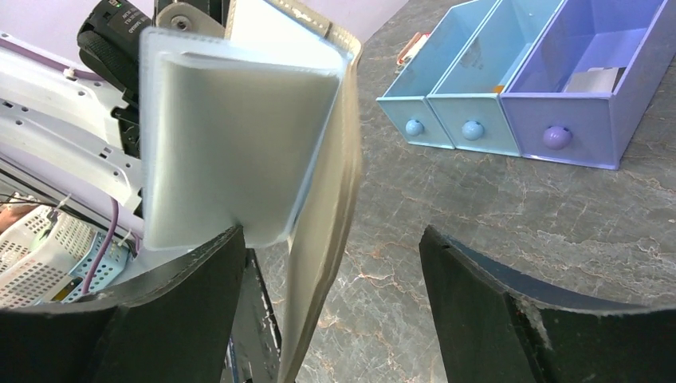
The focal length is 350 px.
Q: distance between point (190, 266) and the pale inner pocket at (232, 144)? Use centimetres. Digits only. -> 4.6
Give me the range from the camera to the pale inner pocket at (232, 144). Use centimetres. Digits only. -> 12.2
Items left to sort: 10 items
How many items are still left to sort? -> There are 10 items left to sort.
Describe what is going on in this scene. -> Two dark gripper fingers reach in over a grey, stone-patterned surface, with a pale, pocket-like item with a tan edge close to the camera. Blue and purple open drawers sit at the top right. White perforated parts, cables and a white basket are visible on the left.
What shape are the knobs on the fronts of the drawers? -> Round, like small balls
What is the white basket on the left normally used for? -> It is normally used for holding and storing loose items.
